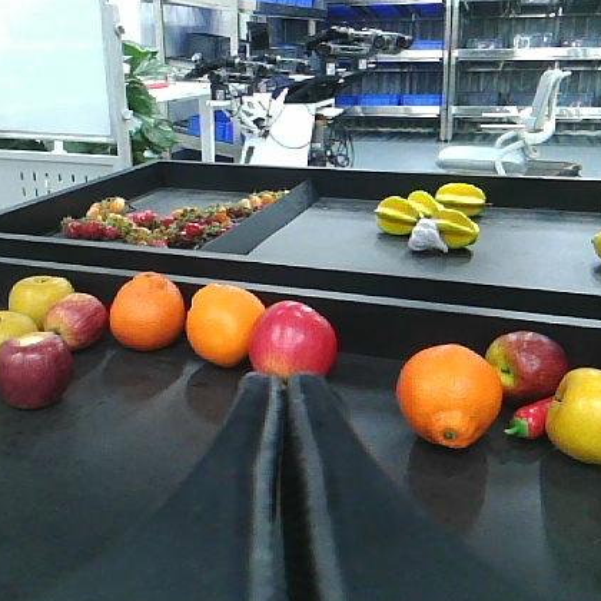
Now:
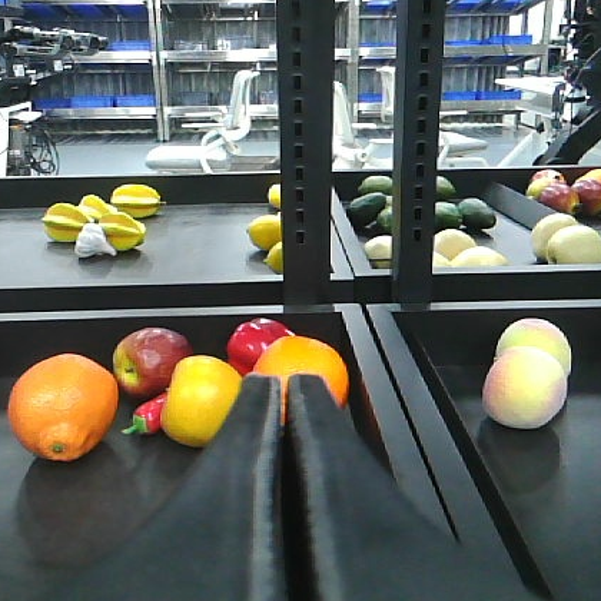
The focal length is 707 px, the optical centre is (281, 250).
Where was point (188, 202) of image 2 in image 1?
[511, 205]
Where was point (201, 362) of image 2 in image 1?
[597, 377]
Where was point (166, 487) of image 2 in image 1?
[560, 497]
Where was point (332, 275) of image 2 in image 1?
out of view
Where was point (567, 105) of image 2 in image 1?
out of view
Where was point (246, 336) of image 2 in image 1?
out of view
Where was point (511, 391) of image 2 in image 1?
out of view
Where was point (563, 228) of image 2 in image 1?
out of view
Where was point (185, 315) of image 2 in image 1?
[558, 323]
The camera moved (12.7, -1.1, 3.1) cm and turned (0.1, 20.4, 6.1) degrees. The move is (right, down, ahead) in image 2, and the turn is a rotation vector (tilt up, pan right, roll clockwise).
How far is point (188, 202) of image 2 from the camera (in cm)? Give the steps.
Match in image 1: (511, 205)
Lens distortion: small
With the camera's turn undone = (511, 205) rotated by (-0.1, -20.4, -6.1) degrees = (246, 198)
Parallax in x = 246 − 188 = 58 px
Pixels from centre = 246 − 281 = -35 px
Depth = (focal length × move right − pixels from centre × move ahead) ÷ parallax = (707 × 12.7 − (-35) × 3.1) ÷ 58 = (8978.9 − (-108.5)) ÷ 58 = 9087.4 ÷ 58 = 156.7 cm
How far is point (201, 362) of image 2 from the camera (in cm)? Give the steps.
Match in image 1: (597, 377)
Lens distortion: small
With the camera's turn undone = (597, 377) rotated by (-0.1, -20.4, -6.1) degrees = (337, 349)
Parallax in x = 337 − 201 = 136 px
Pixels from centre = 337 − 281 = 56 px
Depth = (focal length × move right − pixels from centre × move ahead) ÷ parallax = (707 × 12.7 − 56 × 3.1) ÷ 136 = (8978.9 − 173.6) ÷ 136 = 8805.3 ÷ 136 = 64.7 cm
